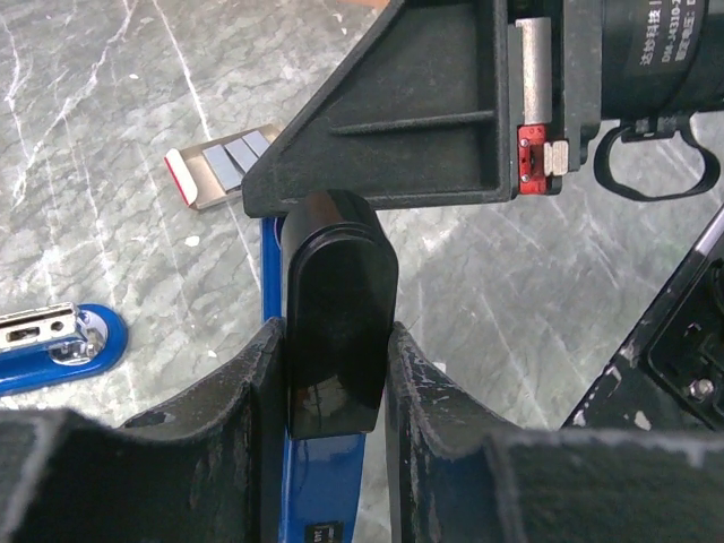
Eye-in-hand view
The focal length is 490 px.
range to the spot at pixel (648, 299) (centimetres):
33.2
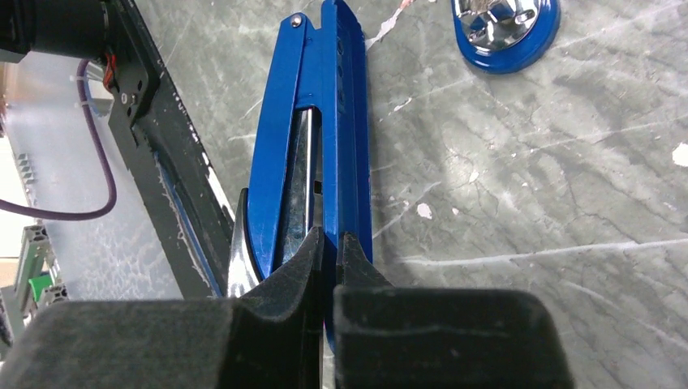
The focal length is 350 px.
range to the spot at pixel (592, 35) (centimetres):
12.3
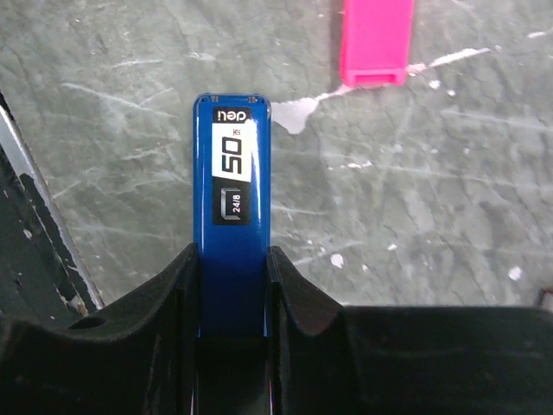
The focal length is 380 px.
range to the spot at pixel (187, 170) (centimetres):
18.3
